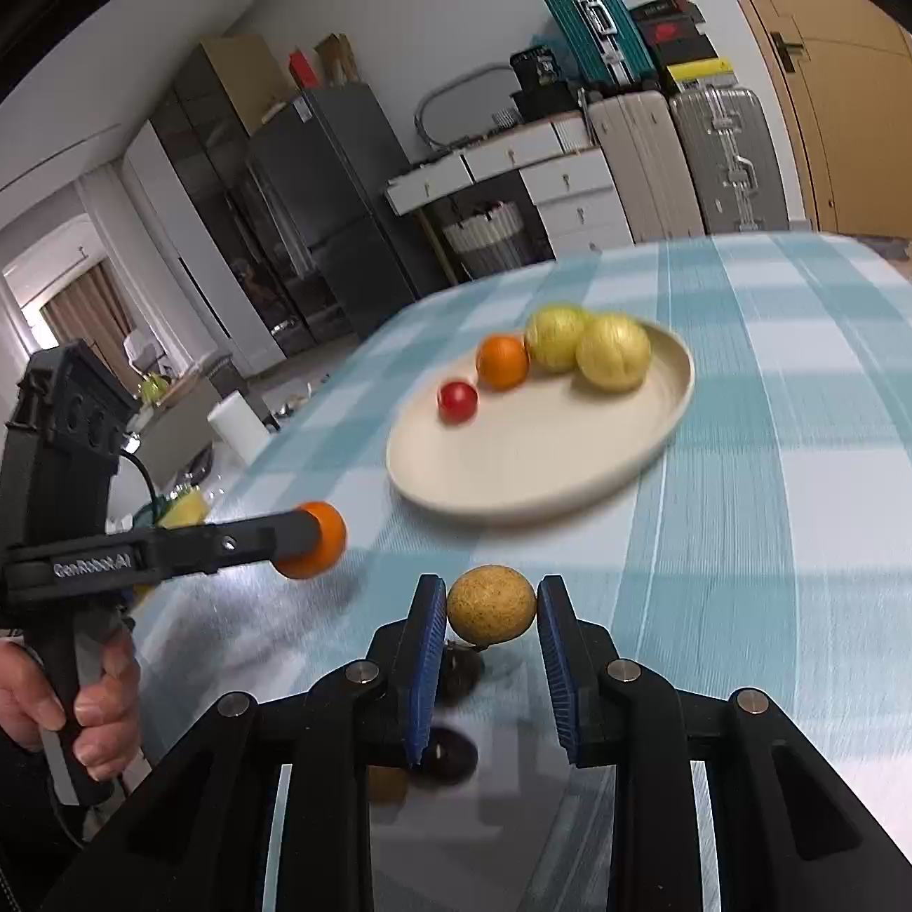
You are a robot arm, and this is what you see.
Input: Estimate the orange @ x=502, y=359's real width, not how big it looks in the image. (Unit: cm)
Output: 3.9 centimeters
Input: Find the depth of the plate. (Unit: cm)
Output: 26.1 centimeters
